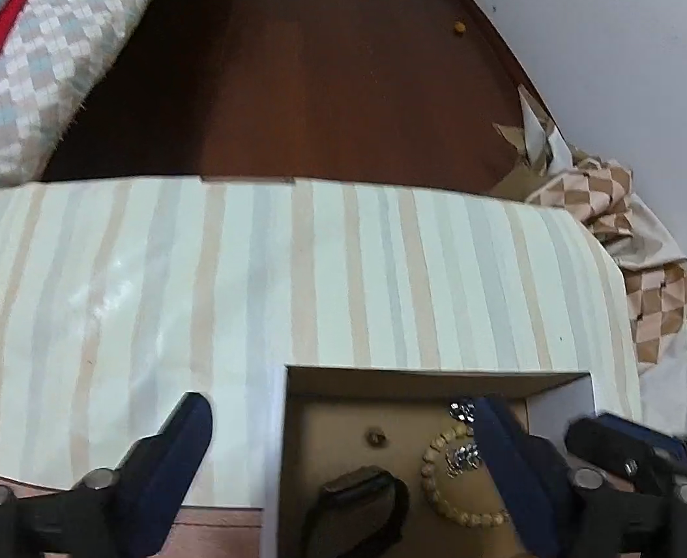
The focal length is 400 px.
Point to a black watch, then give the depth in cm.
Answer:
(353,521), 20.5 cm

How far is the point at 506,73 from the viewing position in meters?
1.266

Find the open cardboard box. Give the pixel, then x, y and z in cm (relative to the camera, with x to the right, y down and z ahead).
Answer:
[272, 498], at (-2.9, 9.0, 14.6)

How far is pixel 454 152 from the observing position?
1015 millimetres

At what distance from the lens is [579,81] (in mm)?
901

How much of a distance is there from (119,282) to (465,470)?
0.262 meters

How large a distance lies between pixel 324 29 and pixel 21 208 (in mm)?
1254

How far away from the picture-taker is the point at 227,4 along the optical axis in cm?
120.3

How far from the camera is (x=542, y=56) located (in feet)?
3.422

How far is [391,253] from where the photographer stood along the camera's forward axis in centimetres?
28.9

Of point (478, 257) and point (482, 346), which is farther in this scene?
point (478, 257)

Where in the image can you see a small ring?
(375, 437)

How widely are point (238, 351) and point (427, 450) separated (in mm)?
133

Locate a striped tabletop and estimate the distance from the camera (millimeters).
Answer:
[207,289], 254 millimeters

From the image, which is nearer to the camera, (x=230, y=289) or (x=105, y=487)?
(x=105, y=487)

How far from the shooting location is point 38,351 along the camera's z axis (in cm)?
21.1

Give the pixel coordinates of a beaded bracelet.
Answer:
(457,488)

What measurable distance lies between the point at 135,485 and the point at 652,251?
0.820 m

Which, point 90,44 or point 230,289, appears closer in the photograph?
point 230,289

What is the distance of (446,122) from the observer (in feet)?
3.492

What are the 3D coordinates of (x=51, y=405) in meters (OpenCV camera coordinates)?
(-0.189, 0.080, 0.199)

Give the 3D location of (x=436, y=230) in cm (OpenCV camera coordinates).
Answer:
(7.2, -3.8, 30.5)
